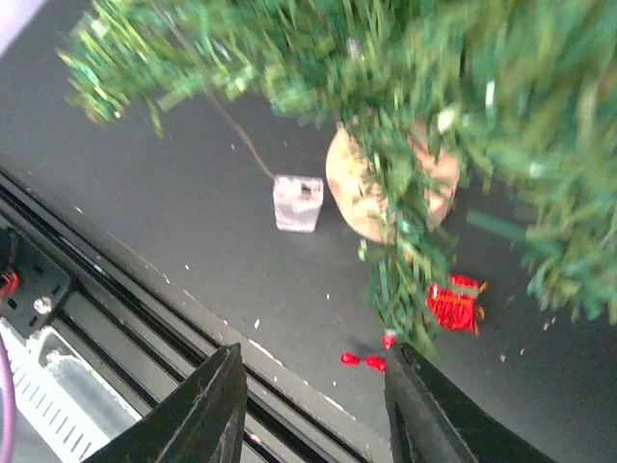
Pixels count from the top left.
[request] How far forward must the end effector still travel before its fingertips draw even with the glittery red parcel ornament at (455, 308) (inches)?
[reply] Estimated 5.1 inches.
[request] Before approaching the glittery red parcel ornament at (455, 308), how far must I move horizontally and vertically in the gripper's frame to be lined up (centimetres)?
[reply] Go 9.4 centimetres to the right and 8.0 centimetres down.
